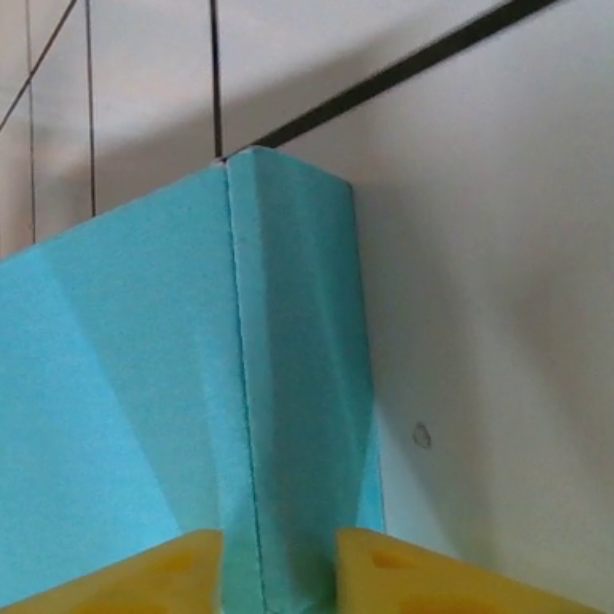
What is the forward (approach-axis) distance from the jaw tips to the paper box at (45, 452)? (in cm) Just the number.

4.1

